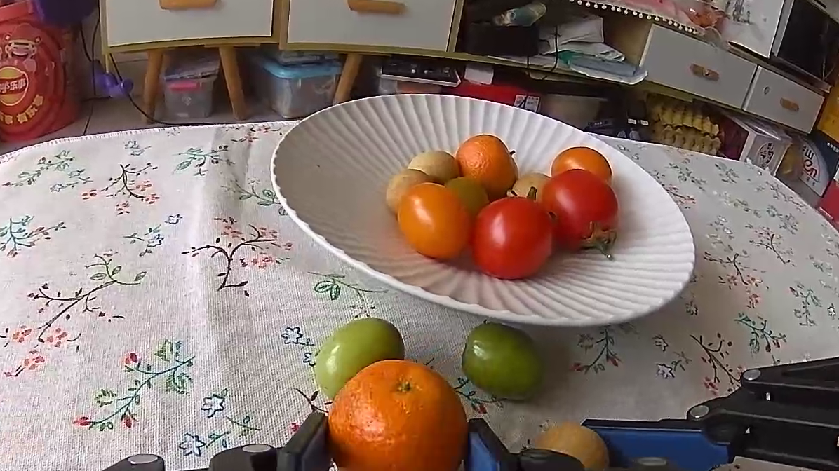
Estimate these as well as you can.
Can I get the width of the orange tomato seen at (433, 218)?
3.4 cm.
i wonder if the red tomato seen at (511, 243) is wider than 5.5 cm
No.
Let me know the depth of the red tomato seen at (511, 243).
20.9 cm.
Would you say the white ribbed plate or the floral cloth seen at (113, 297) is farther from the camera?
The white ribbed plate.
